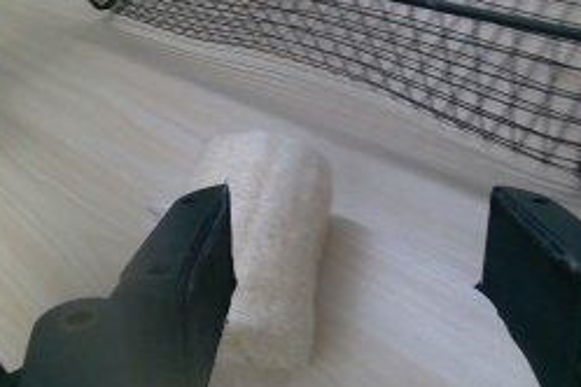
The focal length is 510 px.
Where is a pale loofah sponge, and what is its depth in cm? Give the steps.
Location: (271, 169)
Endpoints: (241, 362), (267, 133)
Size in the image = sqrt((267 - 241)^2 + (362 - 133)^2) = 230 px
Actual size: about 8.4 cm
Distance from the camera = focal length * actual size / size in the image = 510 * 8.4 / 230 = 18.6 cm
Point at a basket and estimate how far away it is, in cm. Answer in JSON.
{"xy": [505, 17], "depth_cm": 15.4}
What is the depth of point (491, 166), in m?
0.219
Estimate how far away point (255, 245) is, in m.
0.168
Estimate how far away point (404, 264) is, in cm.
20.7
